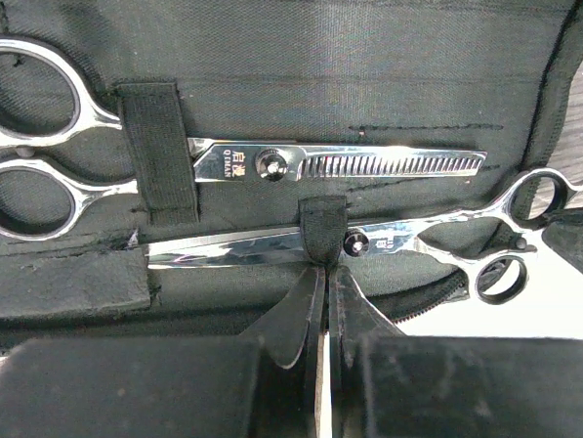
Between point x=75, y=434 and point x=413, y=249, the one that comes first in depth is point x=75, y=434.
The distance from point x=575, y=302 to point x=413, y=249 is 3.9 inches.
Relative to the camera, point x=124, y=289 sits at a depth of 5.4 inches.
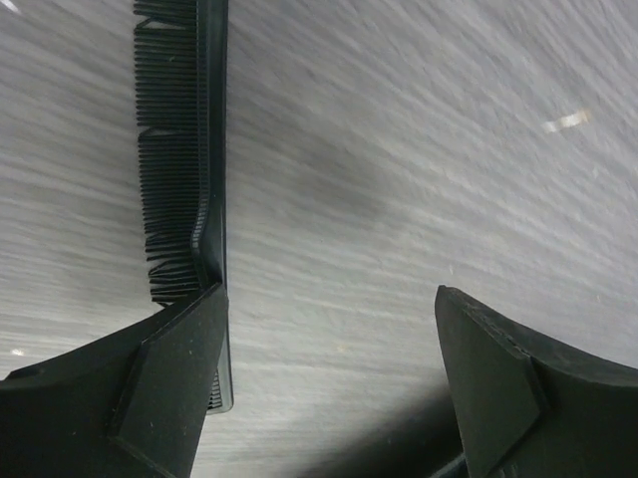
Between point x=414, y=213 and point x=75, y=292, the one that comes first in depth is point x=75, y=292.
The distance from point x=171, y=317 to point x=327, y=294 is 3.2 inches.
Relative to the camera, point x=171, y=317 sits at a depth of 4.2 inches.
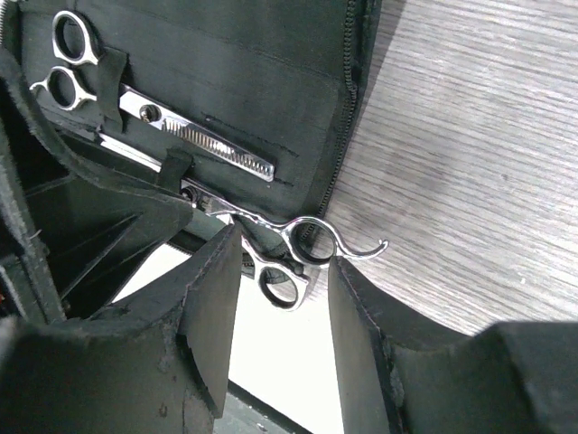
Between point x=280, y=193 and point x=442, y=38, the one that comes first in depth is point x=442, y=38.
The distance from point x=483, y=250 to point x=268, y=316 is 4.4 inches.
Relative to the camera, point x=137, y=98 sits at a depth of 7.7 inches.
